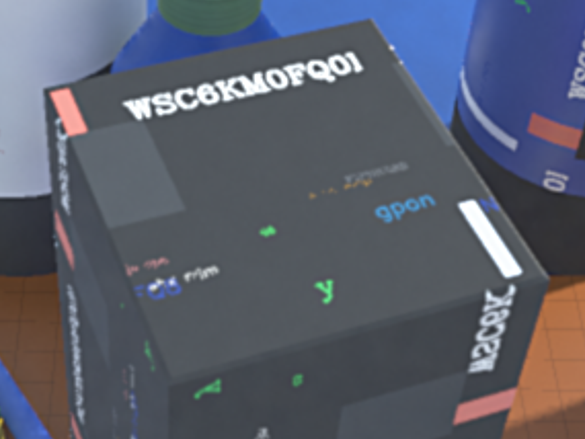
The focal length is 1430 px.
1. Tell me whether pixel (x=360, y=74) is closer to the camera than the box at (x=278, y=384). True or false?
false
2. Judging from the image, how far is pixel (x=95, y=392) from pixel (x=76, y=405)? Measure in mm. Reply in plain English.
Pixel (x=95, y=392) and pixel (x=76, y=405) are 32 millimetres apart.
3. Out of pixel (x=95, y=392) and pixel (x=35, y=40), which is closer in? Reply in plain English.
Of pixel (x=95, y=392) and pixel (x=35, y=40), the one in front from the camera's view is pixel (x=95, y=392).
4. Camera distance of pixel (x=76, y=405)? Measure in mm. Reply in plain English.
The distance between the lens and pixel (x=76, y=405) is 315 millimetres.
